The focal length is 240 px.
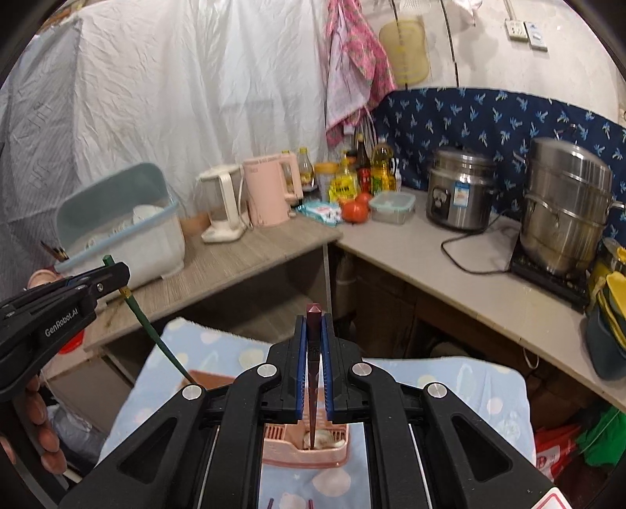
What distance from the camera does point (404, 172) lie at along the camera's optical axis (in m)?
1.152

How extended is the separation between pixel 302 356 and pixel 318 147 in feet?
3.528

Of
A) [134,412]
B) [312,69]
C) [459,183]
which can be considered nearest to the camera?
[134,412]

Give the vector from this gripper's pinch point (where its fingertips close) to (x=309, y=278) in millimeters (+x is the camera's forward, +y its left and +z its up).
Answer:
(811, 21, -22)

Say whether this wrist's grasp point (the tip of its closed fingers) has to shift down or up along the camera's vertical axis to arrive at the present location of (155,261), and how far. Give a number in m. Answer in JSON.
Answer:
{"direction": "up", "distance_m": 0.041}

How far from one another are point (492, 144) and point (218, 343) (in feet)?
3.622

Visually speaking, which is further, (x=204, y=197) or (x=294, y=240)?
(x=204, y=197)

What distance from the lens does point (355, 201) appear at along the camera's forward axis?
0.826 m

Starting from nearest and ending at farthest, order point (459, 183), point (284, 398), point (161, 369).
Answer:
point (284, 398), point (161, 369), point (459, 183)

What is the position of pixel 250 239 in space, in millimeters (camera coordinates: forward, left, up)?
(739, 199, 75)

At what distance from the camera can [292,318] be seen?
0.922 m

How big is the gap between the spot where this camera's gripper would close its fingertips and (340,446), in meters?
0.162

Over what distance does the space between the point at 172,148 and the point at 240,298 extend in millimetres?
681

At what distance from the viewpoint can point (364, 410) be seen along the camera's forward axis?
6.1cm

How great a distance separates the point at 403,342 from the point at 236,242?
27.69 inches

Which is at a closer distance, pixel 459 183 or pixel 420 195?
pixel 459 183

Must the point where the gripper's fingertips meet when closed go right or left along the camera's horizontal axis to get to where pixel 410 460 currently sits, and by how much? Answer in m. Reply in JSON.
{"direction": "right", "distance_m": 0.020}

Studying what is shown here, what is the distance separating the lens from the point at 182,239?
0.593 meters

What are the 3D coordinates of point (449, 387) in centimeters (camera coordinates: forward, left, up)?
(30.5, -21.3, -19.5)

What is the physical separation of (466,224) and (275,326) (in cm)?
77.1

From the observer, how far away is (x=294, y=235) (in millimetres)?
736

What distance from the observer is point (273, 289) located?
1072 millimetres

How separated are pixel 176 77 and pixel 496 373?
113.6 centimetres

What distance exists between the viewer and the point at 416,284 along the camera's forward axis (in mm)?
538

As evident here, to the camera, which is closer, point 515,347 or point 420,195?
point 515,347

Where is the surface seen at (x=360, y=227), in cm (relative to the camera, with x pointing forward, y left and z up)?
(80.2, -15.5, 12.2)

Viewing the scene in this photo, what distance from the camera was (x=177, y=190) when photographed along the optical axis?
736mm
